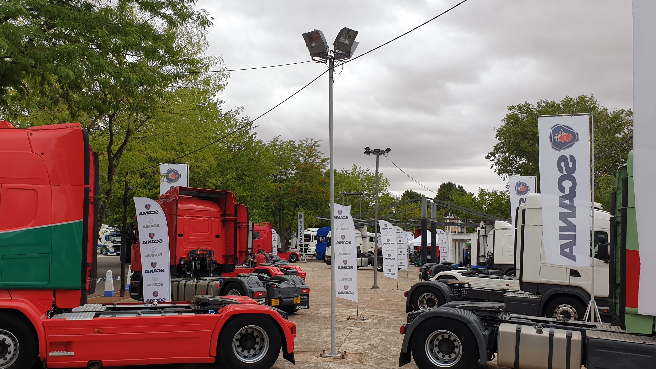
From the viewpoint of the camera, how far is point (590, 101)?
49.5m

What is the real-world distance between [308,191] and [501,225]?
34.7m

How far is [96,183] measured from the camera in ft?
26.1

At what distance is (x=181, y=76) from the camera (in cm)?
1528

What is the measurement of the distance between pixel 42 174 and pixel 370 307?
11137 millimetres

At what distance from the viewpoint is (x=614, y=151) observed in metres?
45.8

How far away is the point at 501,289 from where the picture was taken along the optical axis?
14199mm

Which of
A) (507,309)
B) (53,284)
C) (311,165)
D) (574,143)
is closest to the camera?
(53,284)

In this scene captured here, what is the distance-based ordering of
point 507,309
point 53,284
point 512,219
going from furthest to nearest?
point 512,219 → point 507,309 → point 53,284

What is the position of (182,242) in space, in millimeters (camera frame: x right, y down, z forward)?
(-3684, 1477, 14204)

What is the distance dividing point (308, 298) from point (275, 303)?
1677 millimetres

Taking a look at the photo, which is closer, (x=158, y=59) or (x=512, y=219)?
(x=158, y=59)

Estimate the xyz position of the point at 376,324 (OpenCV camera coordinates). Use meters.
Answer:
(1.09, 3.18, 12.95)

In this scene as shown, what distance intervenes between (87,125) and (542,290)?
48.9 feet

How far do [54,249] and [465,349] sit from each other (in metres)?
5.47

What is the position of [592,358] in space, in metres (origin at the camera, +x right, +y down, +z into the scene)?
(3.17, 2.09, 6.97)

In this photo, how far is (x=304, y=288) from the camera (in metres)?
13.9

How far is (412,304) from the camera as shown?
1437 centimetres

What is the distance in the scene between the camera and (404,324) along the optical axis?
323 inches

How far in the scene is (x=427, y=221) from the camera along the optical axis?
31686 mm

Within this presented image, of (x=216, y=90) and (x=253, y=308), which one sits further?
(x=216, y=90)

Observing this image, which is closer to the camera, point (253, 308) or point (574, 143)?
point (253, 308)

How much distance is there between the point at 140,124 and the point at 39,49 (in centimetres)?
878
